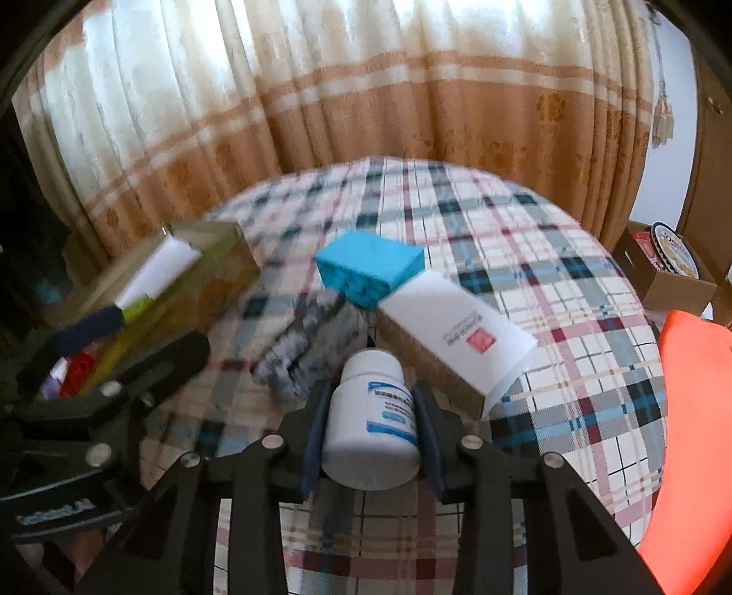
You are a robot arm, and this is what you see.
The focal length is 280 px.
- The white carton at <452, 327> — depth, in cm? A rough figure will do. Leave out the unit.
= 13
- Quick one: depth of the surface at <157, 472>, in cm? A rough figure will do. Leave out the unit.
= 12
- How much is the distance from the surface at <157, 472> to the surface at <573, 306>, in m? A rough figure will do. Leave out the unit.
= 0.28
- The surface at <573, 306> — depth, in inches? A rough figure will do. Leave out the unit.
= 6
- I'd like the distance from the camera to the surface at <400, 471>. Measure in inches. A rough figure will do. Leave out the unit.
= 3
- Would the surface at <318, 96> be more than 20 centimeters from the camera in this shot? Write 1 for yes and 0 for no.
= 1
